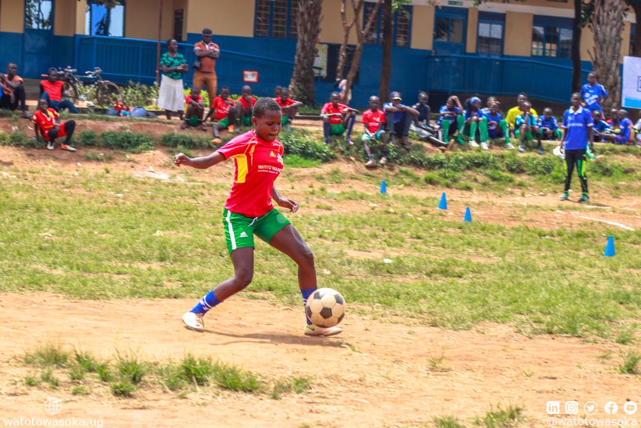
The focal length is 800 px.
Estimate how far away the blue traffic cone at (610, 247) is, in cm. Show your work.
Opposite edges: (612, 235), (608, 256)
True size ≈ 33.3 cm
Apparent size = sqrt((612 - 608)^2 + (256 - 235)^2) = 21 px
Depth = focal length * true size / apparent size = 800 * 33.3 / 21 = 1268.6 cm
